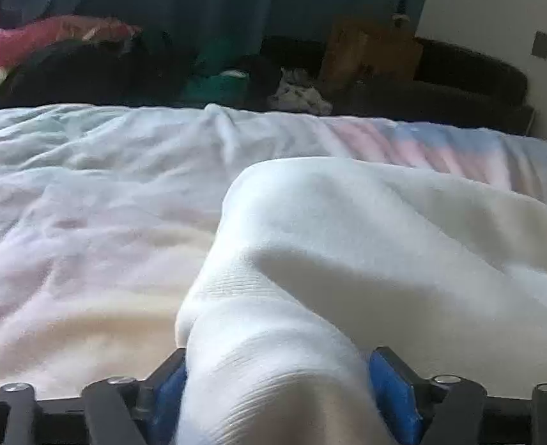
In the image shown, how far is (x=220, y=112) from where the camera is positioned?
50.6cm

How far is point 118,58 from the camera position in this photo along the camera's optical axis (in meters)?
0.887

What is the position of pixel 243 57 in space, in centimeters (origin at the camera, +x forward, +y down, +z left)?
(113.2, -40.7, 7.6)

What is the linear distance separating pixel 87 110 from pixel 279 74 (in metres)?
0.801

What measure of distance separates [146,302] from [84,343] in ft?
0.146

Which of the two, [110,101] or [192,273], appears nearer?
[192,273]

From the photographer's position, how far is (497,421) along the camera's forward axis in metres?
0.086

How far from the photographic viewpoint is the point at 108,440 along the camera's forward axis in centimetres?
7.6

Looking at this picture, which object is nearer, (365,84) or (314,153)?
(314,153)

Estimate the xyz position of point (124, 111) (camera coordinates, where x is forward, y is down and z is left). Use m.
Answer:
(0.473, -0.116, 0.155)

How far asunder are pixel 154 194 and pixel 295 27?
1.348m

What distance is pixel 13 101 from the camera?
2.789 ft

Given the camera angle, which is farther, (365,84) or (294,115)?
(365,84)

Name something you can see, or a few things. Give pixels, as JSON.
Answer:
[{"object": "white garment", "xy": [441, 260]}]

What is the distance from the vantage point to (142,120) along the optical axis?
459 mm

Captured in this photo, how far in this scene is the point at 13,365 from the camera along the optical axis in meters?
0.185

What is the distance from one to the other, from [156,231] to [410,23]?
1.684 meters

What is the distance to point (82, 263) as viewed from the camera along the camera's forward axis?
262 millimetres
